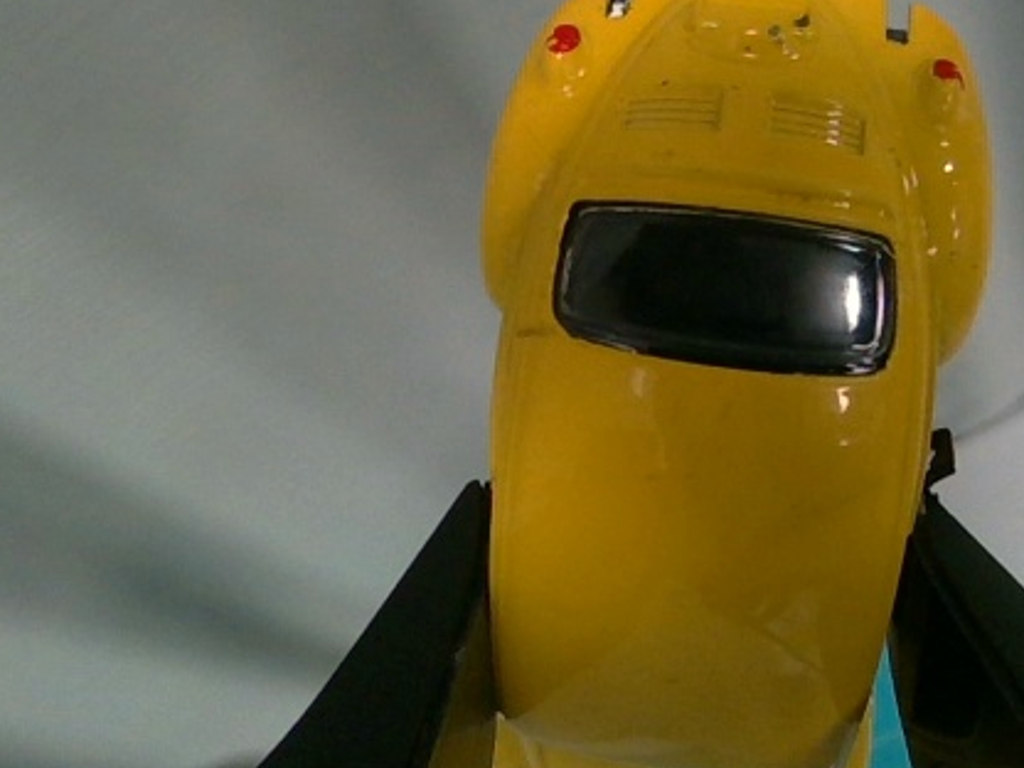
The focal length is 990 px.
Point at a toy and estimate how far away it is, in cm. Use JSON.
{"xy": [739, 183], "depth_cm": 7.9}
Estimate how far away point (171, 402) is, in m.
0.227
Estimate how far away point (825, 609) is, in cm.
7.7
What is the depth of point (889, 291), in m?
0.076
